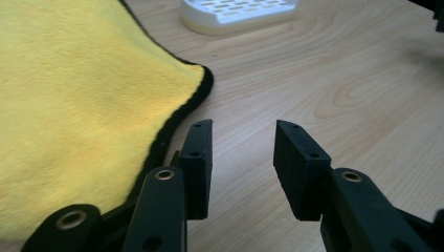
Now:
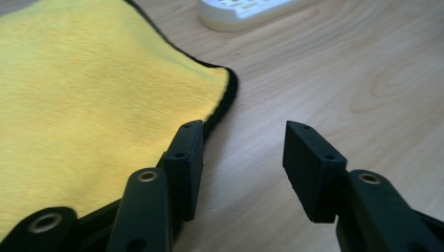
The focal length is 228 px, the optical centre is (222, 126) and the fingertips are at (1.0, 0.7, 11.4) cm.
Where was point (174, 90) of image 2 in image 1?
[149, 78]
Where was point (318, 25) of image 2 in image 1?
[292, 39]
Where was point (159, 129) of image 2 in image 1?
[131, 114]
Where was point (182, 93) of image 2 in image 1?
[157, 82]
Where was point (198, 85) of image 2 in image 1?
[174, 76]
